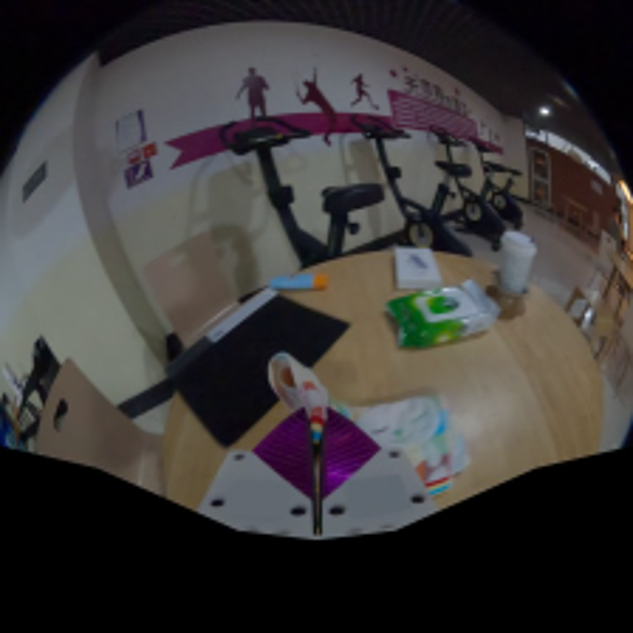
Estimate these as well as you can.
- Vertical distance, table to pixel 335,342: 0.0 cm
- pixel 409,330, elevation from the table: 2.2 cm
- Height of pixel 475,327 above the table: 2.1 cm
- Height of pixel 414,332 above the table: 2.2 cm
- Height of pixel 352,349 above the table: 0.0 cm
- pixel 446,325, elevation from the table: 3.3 cm
